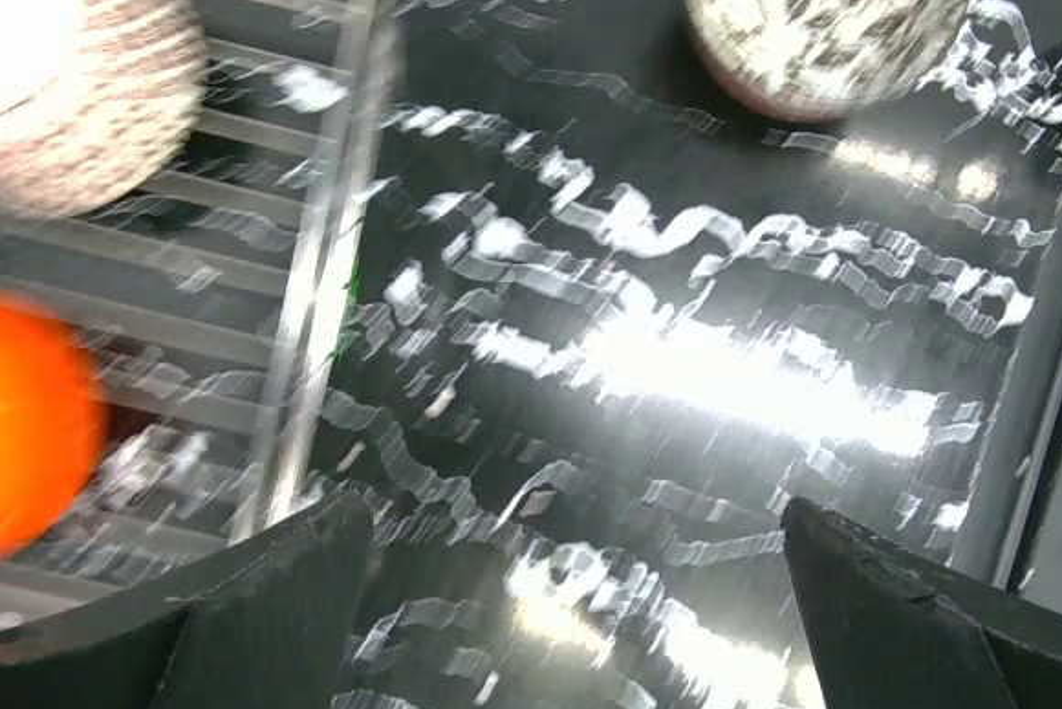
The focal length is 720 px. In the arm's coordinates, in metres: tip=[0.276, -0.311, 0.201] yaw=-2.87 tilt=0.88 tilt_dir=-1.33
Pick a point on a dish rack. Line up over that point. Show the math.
Dish rack: pixel (205, 286)
Where the gripper would land: (566, 458)
Error right in the image ≈ -0.168 m
Error up in the image ≈ 0.078 m
Image right, in the arm's axes = (cos(yaw), sin(yaw)) = (cos(-2.87), sin(-2.87)) = (-0.963, -0.268)
Image up, in the arm's axes = (-sin(yaw), cos(yaw)) = (0.268, -0.963)
Move = error right × image right + error up × image up = -0.168 × (-0.963, -0.268) + 0.078 × (0.268, -0.963) = (0.183, -0.030) m
Target = tip + move = (0.276, -0.311) + (0.183, -0.030) = (0.459, -0.341) m
Length of the move = √(0.183² + (-0.030)²) = 0.185 m
Lined up to begin with (within 0.02 m)? 0.185 ≥ 0.02, so no
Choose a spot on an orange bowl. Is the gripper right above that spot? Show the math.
Orange bowl: pixel (50, 389)
Where the gripper would land: (566, 458)
Error right in the image ≈ -0.202 m
Error up in the image ≈ 0.028 m
Image right, in the arm's axes = (cos(yaw), sin(yaw)) = (cos(-2.87), sin(-2.87)) = (-0.963, -0.268)
Image up, in the arm's axes = (-sin(yaw), cos(yaw)) = (0.268, -0.963)
Move = error right × image right + error up × image up = -0.202 × (-0.963, -0.268) + 0.028 × (0.268, -0.963) = (0.202, 0.027) m
Target = tip + move = (0.276, -0.311) + (0.202, 0.027) = (0.478, -0.284) m
Length of the move = √(0.202² + 0.027²) = 0.204 m
Lined up (within 0.02 m)? 0.204 ≥ 0.02, so no
